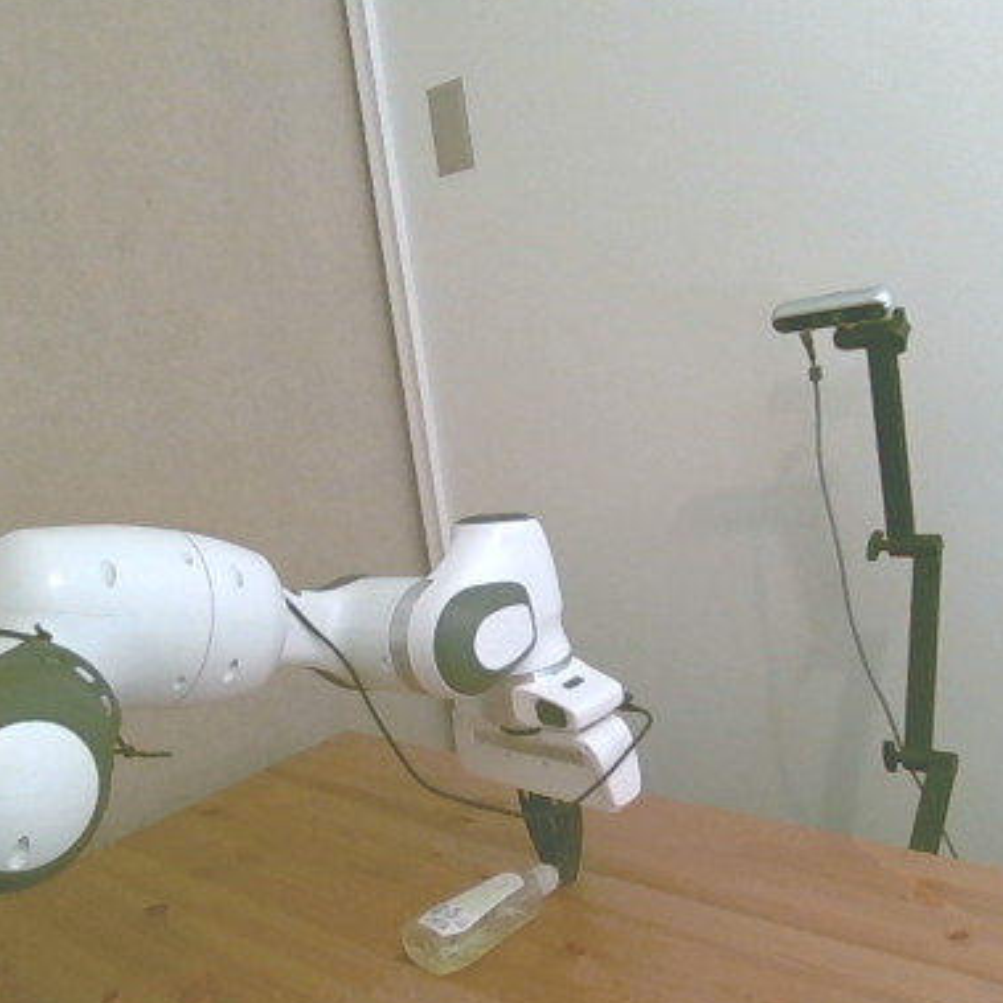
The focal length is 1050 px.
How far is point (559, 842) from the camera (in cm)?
94.8
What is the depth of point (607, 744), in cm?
85.9
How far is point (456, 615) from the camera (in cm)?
78.6
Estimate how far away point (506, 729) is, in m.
0.916
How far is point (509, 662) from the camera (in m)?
0.816
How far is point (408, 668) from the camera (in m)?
0.806
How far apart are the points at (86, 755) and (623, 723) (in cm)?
48.3
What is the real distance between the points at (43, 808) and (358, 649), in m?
0.379
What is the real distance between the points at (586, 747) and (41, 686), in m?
0.469
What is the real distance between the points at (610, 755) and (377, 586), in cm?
23.4
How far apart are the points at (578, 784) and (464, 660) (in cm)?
17.6
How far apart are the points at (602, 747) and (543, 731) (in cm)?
5.5
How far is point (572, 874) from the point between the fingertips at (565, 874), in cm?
1.8
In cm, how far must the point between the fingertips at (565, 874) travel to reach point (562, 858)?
3.1
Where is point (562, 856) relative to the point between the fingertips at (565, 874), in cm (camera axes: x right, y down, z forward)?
-0.4, -2.3, -2.5
